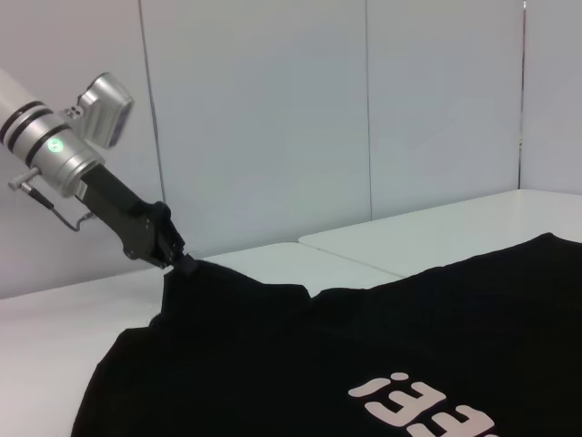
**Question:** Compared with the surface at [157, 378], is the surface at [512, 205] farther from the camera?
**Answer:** Yes.

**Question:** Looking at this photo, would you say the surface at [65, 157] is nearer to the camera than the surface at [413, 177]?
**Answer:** Yes.

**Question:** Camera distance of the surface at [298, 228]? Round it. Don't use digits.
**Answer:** Ninety-five centimetres.

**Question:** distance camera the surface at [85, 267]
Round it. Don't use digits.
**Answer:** Seventy-eight centimetres.

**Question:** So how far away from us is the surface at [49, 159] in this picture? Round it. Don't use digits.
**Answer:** Fifty-seven centimetres.

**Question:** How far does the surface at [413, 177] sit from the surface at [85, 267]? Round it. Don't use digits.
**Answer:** Sixty-one centimetres.

